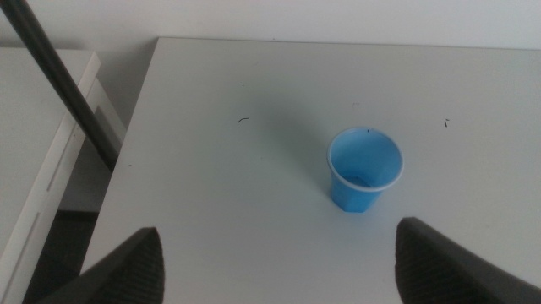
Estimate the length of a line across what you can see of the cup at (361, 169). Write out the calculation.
Physical size ≈ 6.7 cm
Opposite edges: (333, 140), (382, 190)
Size in the image = sqrt((382 - 333)^2 + (190 - 140)^2) = 70 px
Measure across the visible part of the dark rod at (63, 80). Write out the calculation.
Physical size ≈ 1.9 cm
Opposite edges: (53, 87), (71, 75)
Size in the image = sqrt((71 - 53)^2 + (87 - 75)^2) = 22 px
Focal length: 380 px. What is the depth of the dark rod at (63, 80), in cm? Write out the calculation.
Depth = focal length * physical size / size in the image = 380 * 1.9 / 22 = 32.8 cm
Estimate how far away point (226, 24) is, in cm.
56.7
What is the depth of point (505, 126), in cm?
48.1
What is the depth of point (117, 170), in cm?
45.5
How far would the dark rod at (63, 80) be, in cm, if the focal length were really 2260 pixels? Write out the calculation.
Depth = focal length * physical size / size in the image = 2260 * 1.9 / 22 = 195.2 cm
